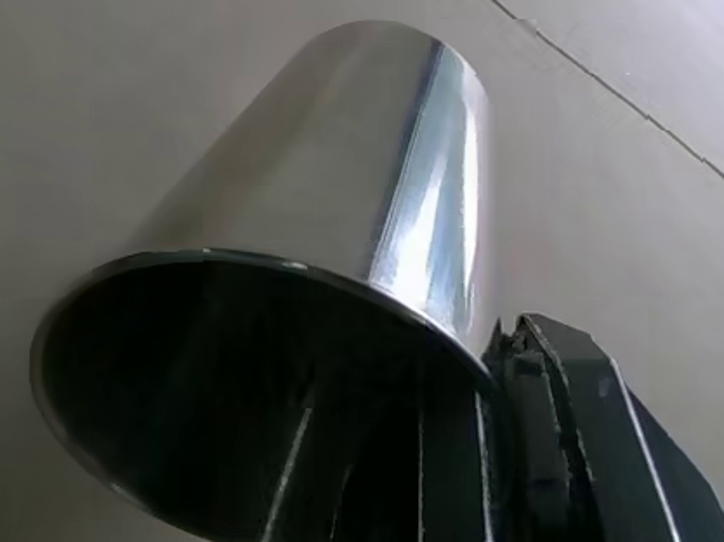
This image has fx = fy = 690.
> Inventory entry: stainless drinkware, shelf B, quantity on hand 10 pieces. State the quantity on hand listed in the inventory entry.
10 pieces
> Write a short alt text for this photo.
A shiny metal cup tilted beside a black gripper above a plain grey surface.
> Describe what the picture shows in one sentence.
A close-up view shows a polished silver cup with its dark opening facing the camera, next to black gripper parts, with a pale grey surface crossed by a thin dark line behind it.
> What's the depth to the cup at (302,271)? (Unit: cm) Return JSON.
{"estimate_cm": 6.9}
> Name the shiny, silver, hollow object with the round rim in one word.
Cup
